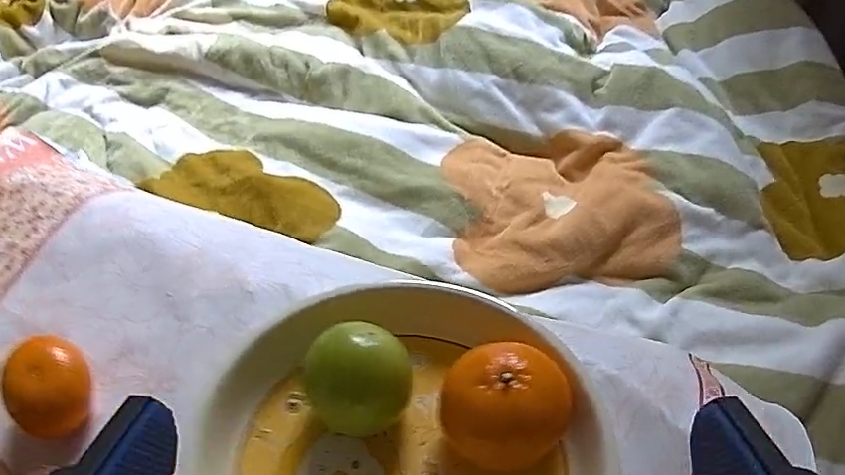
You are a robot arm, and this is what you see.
Work out how far the striped quilt at x=626, y=148 is from the camera's viewpoint. Give it in metres.
0.699

Would you say the green apple at x=356, y=368 is wider than 0.09 m? True or false?
False

Ignore everything else; how wide is the small orange fruit at x=505, y=395 (metres)?
0.059

What's the range from the camera to the small orange fruit at x=505, y=395 (metres)?
0.253

